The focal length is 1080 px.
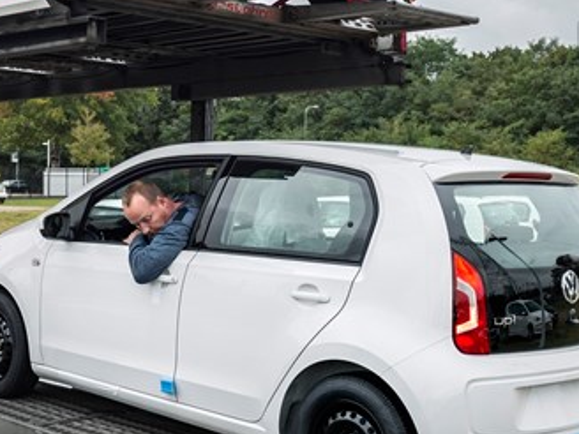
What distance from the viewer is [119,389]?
4934 millimetres

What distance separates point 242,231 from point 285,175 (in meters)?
0.30

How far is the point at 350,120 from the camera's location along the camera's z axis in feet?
192

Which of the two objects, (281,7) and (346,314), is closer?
(346,314)

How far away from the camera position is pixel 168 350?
4.70 meters

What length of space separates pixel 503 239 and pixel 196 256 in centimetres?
129

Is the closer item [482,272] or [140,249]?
[482,272]

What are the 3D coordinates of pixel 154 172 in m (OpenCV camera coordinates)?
(-0.65, -0.22, 5.17)

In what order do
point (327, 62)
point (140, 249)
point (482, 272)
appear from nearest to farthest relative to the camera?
point (482, 272) → point (140, 249) → point (327, 62)

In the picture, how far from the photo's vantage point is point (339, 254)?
4252 millimetres

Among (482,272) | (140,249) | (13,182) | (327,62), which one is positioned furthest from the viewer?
(13,182)

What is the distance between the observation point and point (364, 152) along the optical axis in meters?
4.52

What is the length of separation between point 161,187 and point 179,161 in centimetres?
17

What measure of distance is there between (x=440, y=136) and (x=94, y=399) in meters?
53.2

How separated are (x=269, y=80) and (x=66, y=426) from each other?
2.42 metres

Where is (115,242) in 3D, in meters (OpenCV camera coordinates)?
(-0.83, 0.12, 5.08)

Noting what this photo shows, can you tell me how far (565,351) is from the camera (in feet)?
14.0

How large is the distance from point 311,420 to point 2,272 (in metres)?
2.15

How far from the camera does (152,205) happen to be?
484 cm

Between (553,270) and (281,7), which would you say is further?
(281,7)

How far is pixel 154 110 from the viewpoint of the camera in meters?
56.5

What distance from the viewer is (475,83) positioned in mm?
68524

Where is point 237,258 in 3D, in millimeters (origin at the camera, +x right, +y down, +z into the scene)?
(-221, 174, 4526)
